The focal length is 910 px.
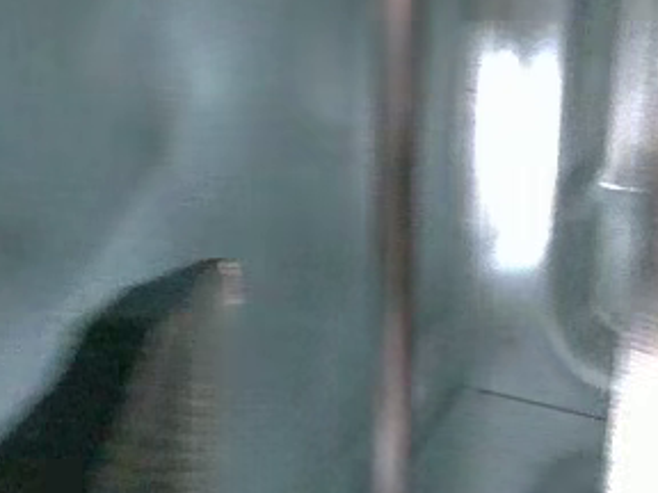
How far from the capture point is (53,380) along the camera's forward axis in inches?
2.98

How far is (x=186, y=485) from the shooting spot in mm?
86

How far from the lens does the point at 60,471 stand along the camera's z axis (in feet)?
0.223

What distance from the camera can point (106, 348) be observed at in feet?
0.258

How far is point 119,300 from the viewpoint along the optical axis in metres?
0.086
